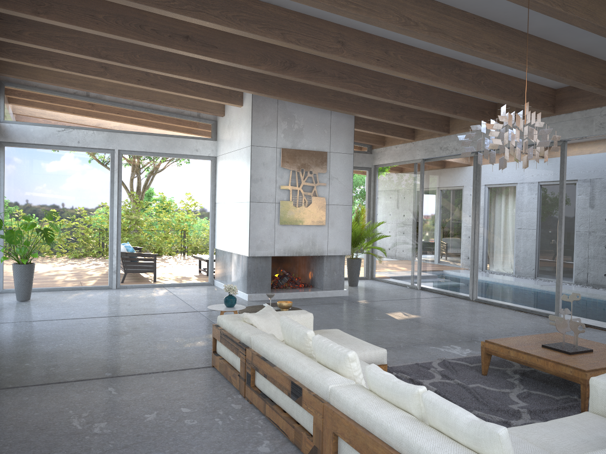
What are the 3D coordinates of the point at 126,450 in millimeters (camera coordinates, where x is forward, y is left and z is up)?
(3304, 1109, -1410)

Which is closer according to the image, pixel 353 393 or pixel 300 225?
pixel 353 393

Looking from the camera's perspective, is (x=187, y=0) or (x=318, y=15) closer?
(x=187, y=0)

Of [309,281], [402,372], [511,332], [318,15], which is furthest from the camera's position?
[309,281]

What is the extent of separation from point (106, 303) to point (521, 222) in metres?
6.94

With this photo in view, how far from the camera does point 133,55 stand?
7.55m

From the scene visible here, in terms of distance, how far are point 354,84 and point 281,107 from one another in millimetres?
1838

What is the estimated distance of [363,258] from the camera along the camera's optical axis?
12.6 metres

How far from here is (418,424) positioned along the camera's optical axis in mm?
2503

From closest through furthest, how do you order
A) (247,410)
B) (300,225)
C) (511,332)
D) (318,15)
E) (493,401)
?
1. (247,410)
2. (493,401)
3. (318,15)
4. (511,332)
5. (300,225)

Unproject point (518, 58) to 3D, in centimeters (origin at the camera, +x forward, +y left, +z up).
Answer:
(600, -246, 193)

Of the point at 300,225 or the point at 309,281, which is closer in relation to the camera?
the point at 300,225

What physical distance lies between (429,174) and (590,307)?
3909 millimetres

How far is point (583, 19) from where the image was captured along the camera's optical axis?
4.74m

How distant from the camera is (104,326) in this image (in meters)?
6.85

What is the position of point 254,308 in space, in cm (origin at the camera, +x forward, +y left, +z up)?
(591, 55, -92)

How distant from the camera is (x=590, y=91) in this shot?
676cm

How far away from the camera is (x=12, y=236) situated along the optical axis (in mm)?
7977

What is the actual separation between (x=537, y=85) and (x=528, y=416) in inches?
215

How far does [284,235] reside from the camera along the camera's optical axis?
9337 millimetres

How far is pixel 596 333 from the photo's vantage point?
23.4ft

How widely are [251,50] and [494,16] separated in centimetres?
310

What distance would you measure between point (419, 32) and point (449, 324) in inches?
160
